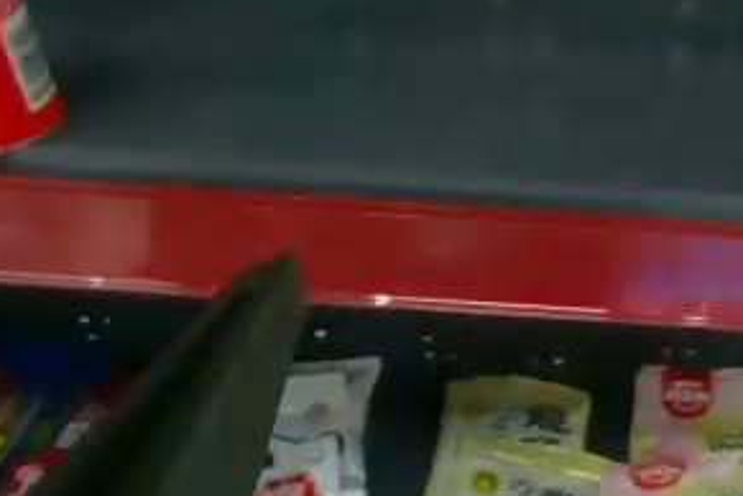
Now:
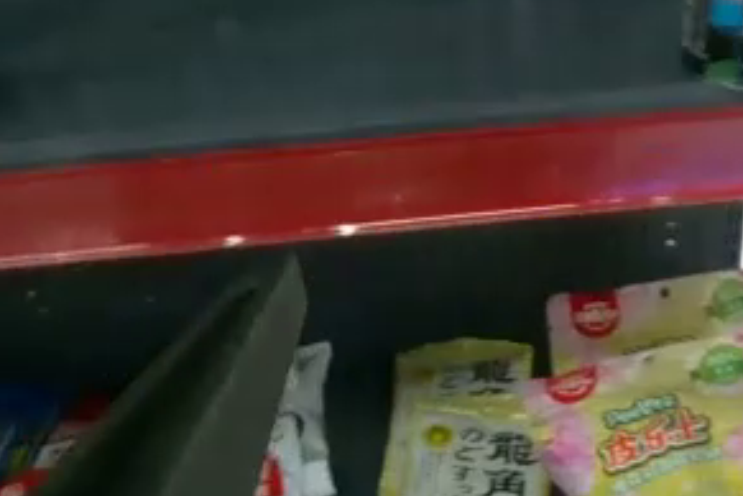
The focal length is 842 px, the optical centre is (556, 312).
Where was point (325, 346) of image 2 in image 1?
[374, 361]
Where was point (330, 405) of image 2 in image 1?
[372, 428]
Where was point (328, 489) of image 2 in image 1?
out of view
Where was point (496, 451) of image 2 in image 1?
out of view
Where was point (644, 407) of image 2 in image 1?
out of view
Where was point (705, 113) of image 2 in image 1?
out of view
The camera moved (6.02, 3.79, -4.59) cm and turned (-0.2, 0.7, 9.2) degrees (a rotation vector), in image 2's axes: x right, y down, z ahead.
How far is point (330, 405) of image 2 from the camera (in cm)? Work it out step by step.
Match in image 1: (372, 428)
Lens distortion: small
Without the rotation = (372, 428) rotated by (0.2, -0.7, -9.2) degrees = (382, 454)
Parallax in x = 382 - 330 = 52 px
Pixels from centre = 382 - 556 = -174 px
Depth = (focal length × move right - pixels from centre × move ahead) / parallax = (842 × 6.02 - (-174) × (-4.59)) / 52 = (5068.84 - 798.66) / 52 = 4270.18 / 52 = 82.1 cm
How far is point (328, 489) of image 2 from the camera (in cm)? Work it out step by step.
Match in image 1: out of view, so can't triangulate
Depth ≈ 72.2 cm
